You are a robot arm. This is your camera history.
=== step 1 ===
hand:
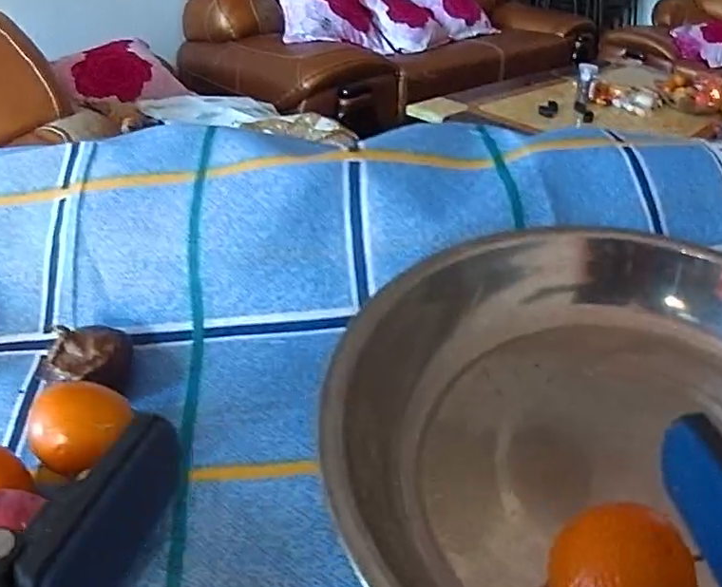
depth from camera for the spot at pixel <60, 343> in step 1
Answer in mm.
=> Around 230 millimeters
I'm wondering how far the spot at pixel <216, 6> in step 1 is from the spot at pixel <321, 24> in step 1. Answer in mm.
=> Around 493 millimeters
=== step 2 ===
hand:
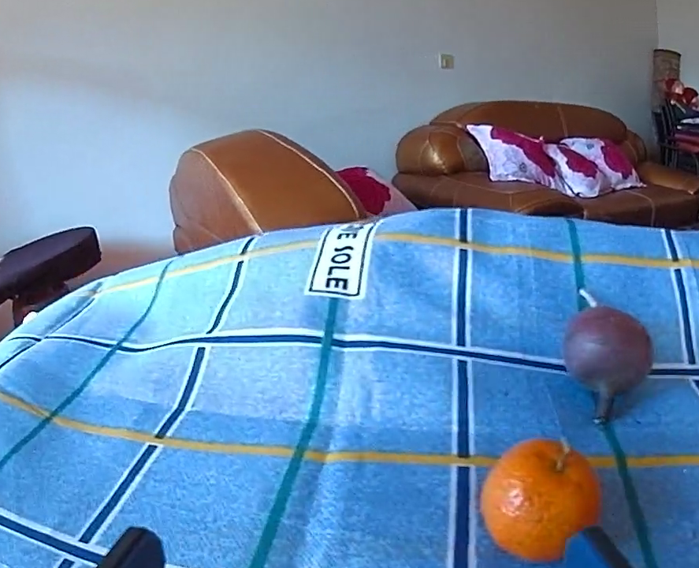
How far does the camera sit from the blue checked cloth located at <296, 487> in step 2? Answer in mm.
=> Around 197 millimeters
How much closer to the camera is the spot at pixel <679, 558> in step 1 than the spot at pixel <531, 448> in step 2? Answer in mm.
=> 32 millimeters
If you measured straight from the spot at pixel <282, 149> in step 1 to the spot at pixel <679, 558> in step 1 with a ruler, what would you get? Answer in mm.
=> Around 249 millimeters
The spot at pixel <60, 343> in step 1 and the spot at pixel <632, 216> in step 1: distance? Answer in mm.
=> Around 284 millimeters
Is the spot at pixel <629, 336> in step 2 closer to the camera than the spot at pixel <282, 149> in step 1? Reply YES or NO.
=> YES
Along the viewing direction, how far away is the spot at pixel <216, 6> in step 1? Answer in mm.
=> Around 2202 millimeters
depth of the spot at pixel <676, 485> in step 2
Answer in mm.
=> Around 172 millimeters
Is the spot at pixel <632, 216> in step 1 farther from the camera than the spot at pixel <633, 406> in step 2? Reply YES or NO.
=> YES
